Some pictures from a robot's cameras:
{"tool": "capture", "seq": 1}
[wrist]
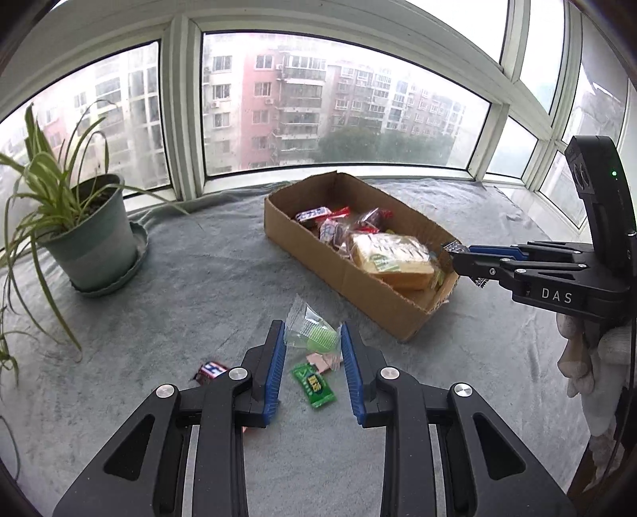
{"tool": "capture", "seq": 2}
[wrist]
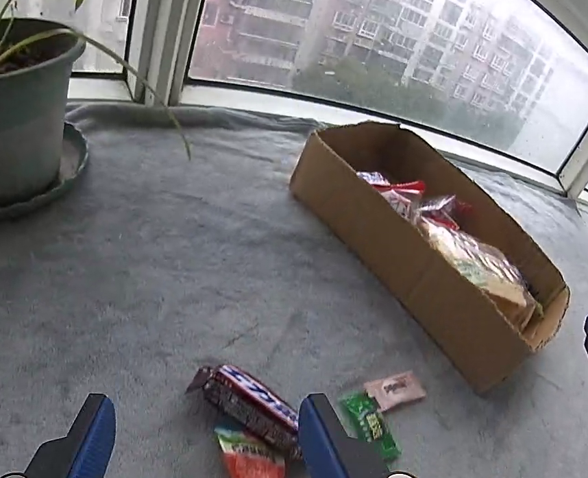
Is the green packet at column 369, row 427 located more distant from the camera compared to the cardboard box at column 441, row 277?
no
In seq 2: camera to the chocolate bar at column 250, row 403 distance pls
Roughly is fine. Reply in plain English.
192 mm, roughly.
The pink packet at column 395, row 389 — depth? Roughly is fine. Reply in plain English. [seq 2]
Maybe 259 mm.
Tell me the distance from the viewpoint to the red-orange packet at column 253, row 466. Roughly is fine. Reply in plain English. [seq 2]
173 mm from the camera.
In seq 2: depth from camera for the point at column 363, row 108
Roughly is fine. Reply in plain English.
I'd say 566 mm.
